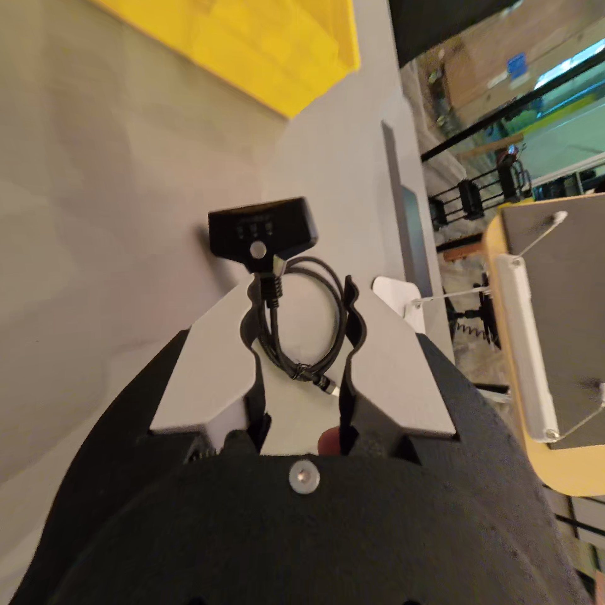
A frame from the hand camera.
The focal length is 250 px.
Roughly how far is the surface at (200, 403) from the surface at (149, 326) in the actual scene?
about 157 mm
So how far away from us is the surface at (349, 283) in this picture?
about 126 mm
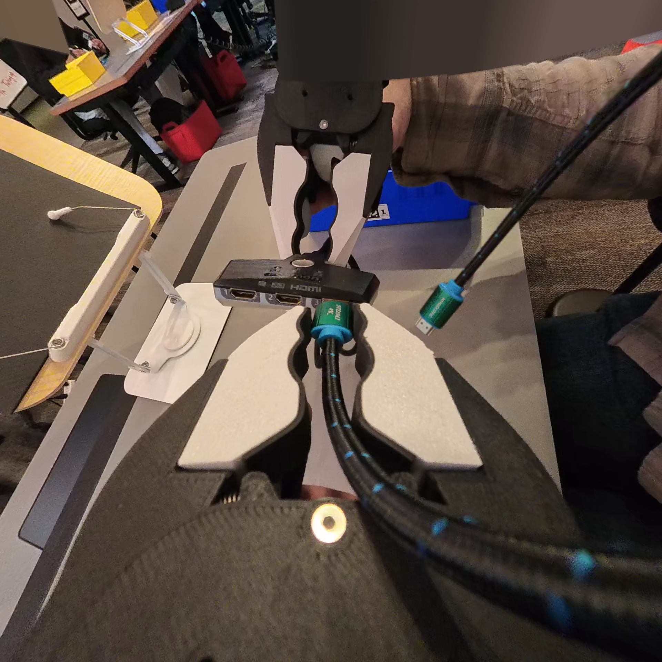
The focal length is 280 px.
Roughly how far is the surface at (114, 117) from the surface at (41, 82) in the actual scene?
about 589 mm
So how far away from us is the surface at (17, 241) in this picture?
about 316 mm
